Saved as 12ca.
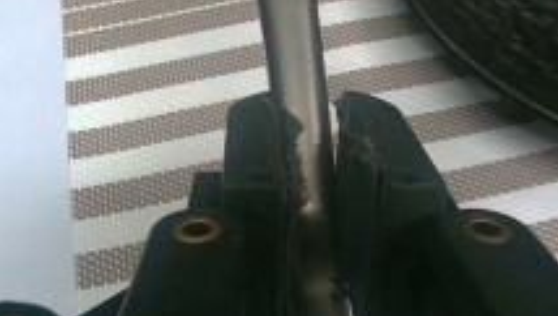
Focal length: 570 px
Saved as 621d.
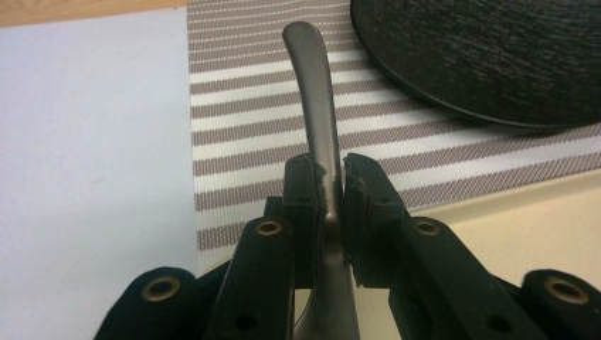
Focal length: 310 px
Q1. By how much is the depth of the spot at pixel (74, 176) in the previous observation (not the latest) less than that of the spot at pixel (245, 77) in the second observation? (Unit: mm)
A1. 38

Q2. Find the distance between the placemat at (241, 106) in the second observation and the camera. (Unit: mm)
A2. 210

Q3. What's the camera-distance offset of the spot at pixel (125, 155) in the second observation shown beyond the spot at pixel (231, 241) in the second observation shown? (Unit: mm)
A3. 28

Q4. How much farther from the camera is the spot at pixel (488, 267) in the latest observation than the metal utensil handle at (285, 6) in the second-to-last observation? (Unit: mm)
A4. 33

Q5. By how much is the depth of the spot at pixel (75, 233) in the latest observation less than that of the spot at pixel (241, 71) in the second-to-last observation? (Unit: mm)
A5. 42

